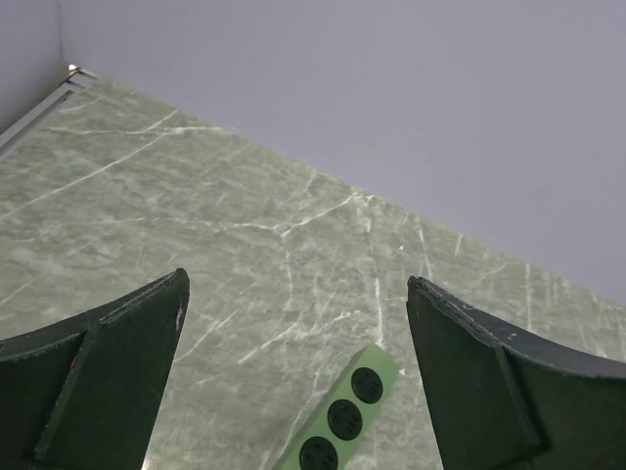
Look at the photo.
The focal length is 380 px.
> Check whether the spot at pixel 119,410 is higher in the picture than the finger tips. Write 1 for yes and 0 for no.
0
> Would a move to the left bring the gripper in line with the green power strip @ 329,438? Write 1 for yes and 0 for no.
0
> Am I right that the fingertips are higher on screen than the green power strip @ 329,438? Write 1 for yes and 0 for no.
1
